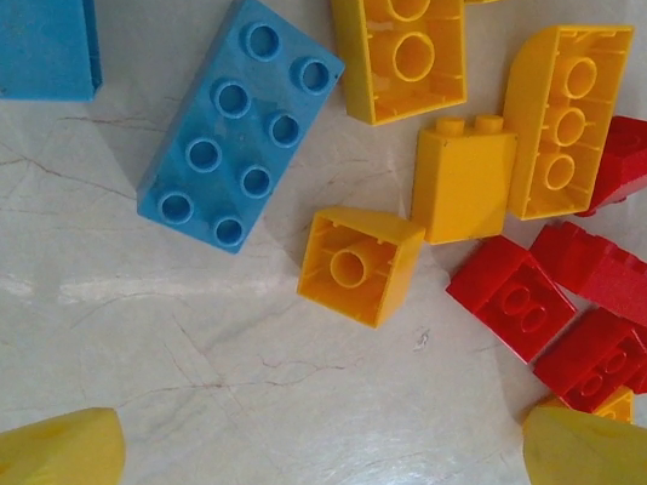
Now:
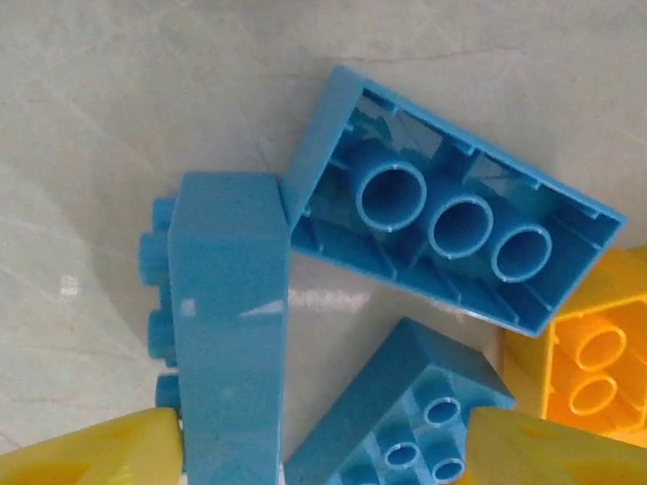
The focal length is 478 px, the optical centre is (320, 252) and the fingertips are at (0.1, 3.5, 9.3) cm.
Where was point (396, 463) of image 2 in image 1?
[229, 109]
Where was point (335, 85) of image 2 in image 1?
out of view
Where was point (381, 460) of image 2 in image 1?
[213, 109]
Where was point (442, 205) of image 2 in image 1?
out of view
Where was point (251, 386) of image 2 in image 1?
out of view
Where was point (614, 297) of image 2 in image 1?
out of view
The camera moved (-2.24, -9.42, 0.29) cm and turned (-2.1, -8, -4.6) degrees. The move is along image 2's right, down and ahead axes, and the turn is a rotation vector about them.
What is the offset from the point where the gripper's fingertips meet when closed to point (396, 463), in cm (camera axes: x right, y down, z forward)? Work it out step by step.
Match in image 1: (229, 109)
Lens distortion: small
With the camera's turn undone = (229, 109) rotated by (2.1, 8, 4.6) degrees = (308, 88)
Disparity in y = 88 - 463 = -375 px
Pixels from centre = 88 - 252 = -164 px
Depth = (focal length * move down - pixels from centre * move ahead) / disparity = (478 * (-9.42) - (-164) * 0.29) / (-375) = (-4502.76 - (-47.56)) / (-375) = -4455.2 / (-375) = 11.9 cm
Right of the camera = (x - centre x) * depth / focal length = (396 - 320) * 11.9 / 478 = 1.9 cm
Down from the camera = (y - centre y) * depth / focal length = (463 - 252) * 11.9 / 478 = 5.3 cm
From the fingertips = (right, down, depth) - fingertips = (1.9, 5.3, 11.9) - (0.1, 3.5, 9.3) = (1.8, 1.8, 2.6) cm
Between the fingers? no
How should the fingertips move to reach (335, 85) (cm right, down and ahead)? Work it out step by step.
Match in image 1: out of view, so can't triangulate
Depth by eye ~ 8.6 cm
Right of the camera = (x - centre x) * depth / focal length = (335 - 320) * 8.6 / 478 = 0.3 cm
Down from the camera = (y - centre y) * depth / focal length = (85 - 252) * 8.6 / 478 = -3.0 cm
From the fingertips = (right, down, depth) - fingertips = (0.3, -3.0, 8.6) - (0.1, 3.5, 9.3) = (0.2, -6.5, -0.7) cm
Between the fingers? no
